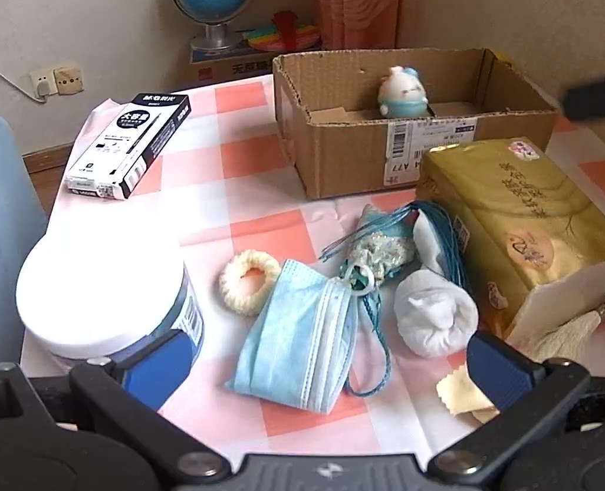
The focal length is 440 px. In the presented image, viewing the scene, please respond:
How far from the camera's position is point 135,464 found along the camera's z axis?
59 mm

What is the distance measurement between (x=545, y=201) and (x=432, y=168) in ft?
0.265

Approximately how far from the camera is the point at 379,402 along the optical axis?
230 mm

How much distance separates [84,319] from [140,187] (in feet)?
0.673

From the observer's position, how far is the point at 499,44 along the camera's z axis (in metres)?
0.567

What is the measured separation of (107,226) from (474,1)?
2.145 ft

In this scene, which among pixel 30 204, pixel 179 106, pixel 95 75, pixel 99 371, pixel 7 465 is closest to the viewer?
pixel 7 465

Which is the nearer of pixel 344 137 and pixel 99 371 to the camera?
pixel 99 371

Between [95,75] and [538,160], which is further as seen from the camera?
[95,75]

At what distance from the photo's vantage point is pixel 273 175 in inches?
14.77

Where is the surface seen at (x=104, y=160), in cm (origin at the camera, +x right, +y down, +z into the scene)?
(-18.2, -7.6, 36.9)

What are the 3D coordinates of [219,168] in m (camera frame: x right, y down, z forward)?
(-0.075, -0.069, 0.387)

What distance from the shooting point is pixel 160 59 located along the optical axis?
3.908 ft

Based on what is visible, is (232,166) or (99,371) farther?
(232,166)

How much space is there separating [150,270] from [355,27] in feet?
2.663

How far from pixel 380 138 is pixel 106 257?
202 millimetres

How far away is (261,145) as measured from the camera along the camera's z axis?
40.7cm

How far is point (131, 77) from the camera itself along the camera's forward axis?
3.958 ft

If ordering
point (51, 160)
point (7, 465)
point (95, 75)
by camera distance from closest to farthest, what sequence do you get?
point (7, 465) → point (95, 75) → point (51, 160)

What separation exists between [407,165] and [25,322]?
0.934 ft

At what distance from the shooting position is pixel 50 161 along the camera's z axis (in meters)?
1.311

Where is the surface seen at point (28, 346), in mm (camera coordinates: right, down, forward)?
(-190, 71, 256)

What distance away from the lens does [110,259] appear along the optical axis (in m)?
0.219
